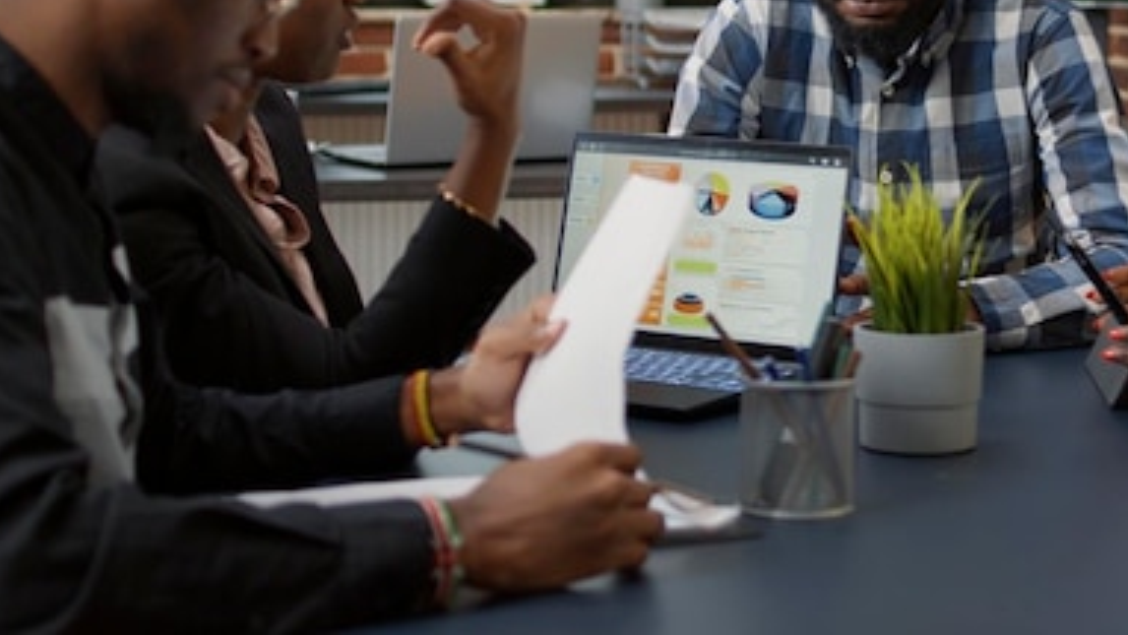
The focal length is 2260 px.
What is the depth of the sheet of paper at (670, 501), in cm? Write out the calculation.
Endpoints: (238, 495), (743, 526)
Actual span ≈ 37.2 cm
Span in the image = √((743 − 238)² + (526 − 495)²) = 506 px
Distance = focal length × actual span / span in the image = 2260 × 37.2 / 506 = 166.2 cm
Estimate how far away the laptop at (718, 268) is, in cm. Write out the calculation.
Endpoints: (552, 277), (838, 277)
Actual span ≈ 28.0 cm
Span in the image = 838 − 552 = 286 px
Distance = focal length × actual span / span in the image = 2260 × 28.0 / 286 = 221.3 cm
